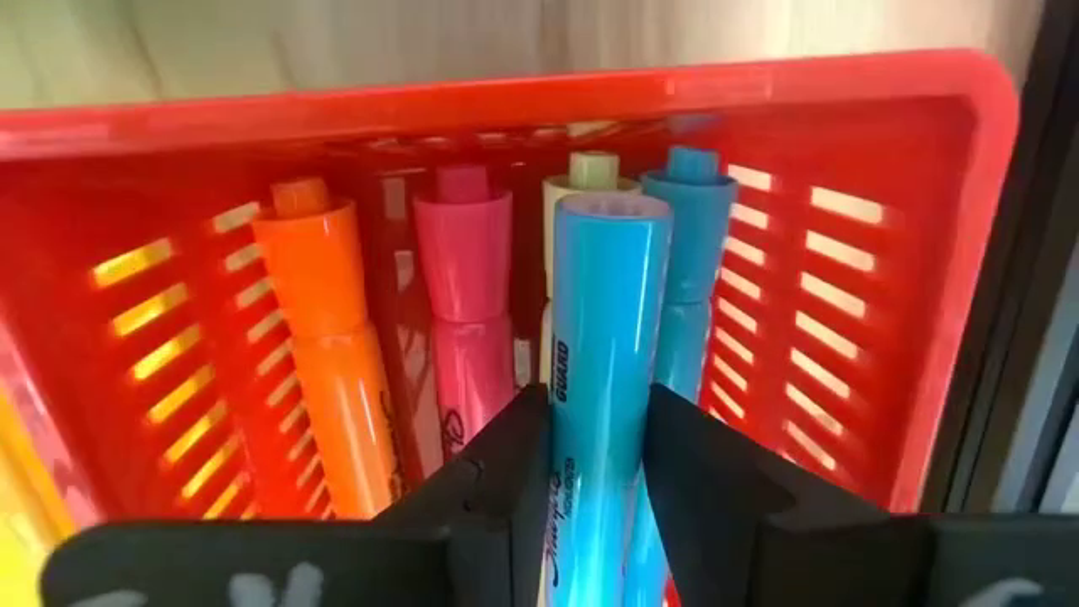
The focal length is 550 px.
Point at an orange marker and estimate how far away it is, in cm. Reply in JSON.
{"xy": [309, 236], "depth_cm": 9.4}
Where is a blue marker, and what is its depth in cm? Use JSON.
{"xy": [612, 226], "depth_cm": 6.9}
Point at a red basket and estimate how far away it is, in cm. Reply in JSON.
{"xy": [162, 435], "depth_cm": 8.1}
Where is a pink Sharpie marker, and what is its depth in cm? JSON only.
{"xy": [462, 220], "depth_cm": 9.2}
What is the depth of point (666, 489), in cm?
8.7
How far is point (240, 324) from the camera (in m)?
0.097
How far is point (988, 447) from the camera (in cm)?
13.5
